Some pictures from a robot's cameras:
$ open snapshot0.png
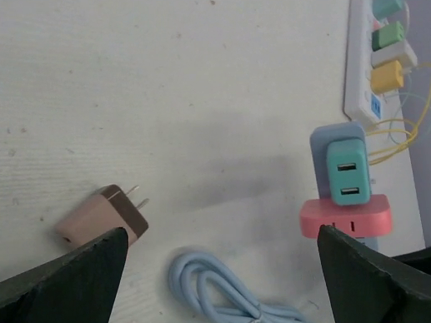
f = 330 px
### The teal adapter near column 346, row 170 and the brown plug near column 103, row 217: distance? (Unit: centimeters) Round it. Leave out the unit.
17

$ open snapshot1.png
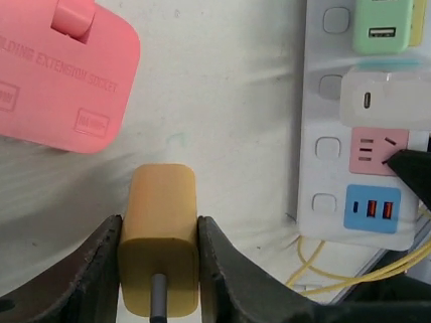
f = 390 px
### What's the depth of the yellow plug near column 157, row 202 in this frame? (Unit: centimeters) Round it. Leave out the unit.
14

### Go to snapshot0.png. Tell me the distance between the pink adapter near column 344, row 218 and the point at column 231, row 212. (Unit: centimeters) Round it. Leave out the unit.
13

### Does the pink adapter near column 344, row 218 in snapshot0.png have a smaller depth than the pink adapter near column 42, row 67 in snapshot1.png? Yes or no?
no

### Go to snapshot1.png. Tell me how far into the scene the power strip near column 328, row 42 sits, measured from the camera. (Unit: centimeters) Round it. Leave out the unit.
26

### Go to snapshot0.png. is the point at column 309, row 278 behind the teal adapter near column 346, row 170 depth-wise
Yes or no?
yes

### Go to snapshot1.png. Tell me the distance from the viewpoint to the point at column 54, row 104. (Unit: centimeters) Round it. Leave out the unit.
13

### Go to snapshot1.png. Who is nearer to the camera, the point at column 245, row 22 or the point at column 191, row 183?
point at column 191, row 183

